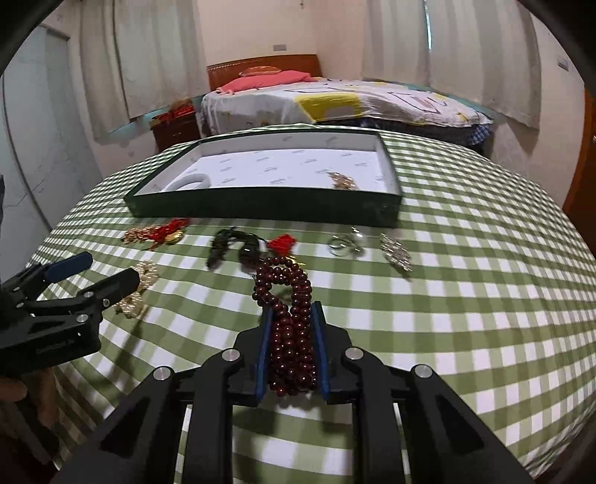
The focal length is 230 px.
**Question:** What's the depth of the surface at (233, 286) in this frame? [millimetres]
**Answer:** 165 mm

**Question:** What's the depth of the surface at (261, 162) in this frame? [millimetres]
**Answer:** 329 mm

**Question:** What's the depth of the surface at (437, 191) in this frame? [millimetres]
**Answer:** 236 mm

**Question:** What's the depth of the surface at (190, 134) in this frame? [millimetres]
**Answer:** 1863 mm

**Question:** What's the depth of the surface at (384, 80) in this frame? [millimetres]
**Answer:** 1463 mm

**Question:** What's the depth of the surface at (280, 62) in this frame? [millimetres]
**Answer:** 1983 mm

